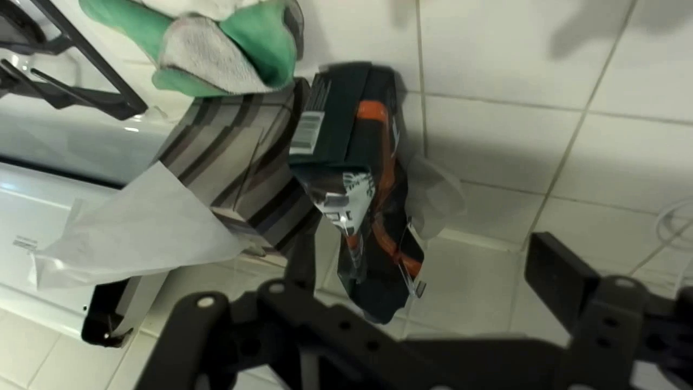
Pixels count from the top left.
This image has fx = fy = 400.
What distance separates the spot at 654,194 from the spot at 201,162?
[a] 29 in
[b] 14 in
[b] 14 in
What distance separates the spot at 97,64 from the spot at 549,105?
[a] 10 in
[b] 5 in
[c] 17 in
[c] 17 in
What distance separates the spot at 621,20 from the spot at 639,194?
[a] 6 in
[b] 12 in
[a] 6 in
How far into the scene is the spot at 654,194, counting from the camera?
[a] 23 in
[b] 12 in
[b] 12 in
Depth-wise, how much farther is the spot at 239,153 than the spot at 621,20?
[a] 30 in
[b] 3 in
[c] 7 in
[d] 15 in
[b] 3 in
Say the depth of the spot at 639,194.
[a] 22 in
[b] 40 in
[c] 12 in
[c] 12 in
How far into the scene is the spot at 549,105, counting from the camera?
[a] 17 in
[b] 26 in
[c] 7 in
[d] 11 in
[d] 11 in
